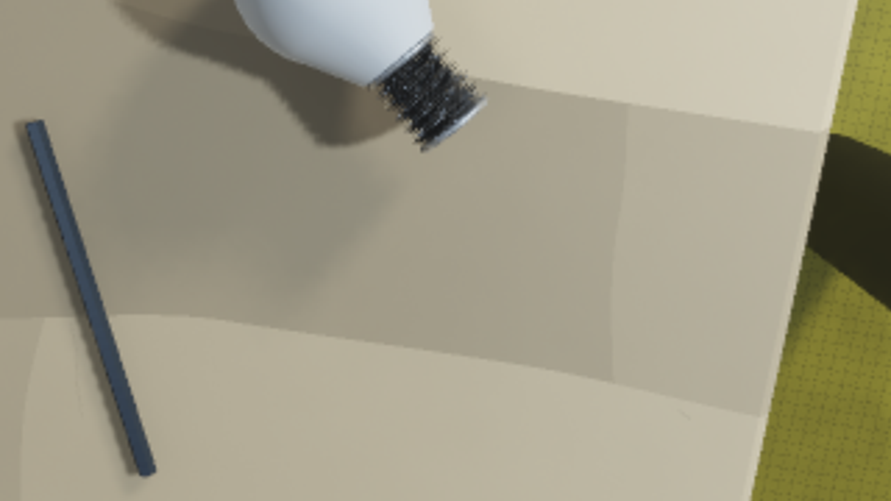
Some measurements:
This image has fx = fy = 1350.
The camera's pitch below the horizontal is 79 degrees.
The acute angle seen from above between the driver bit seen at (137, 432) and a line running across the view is 75 degrees.
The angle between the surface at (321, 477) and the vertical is 90 degrees.
